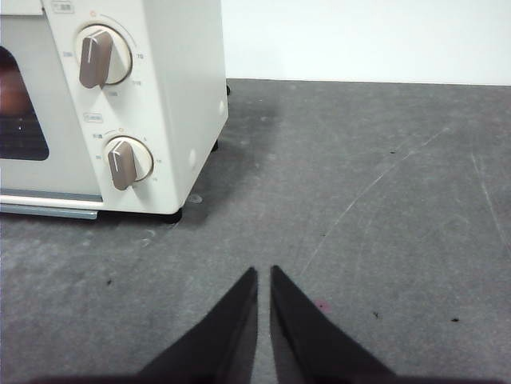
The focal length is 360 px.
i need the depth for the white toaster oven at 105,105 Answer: 249 mm
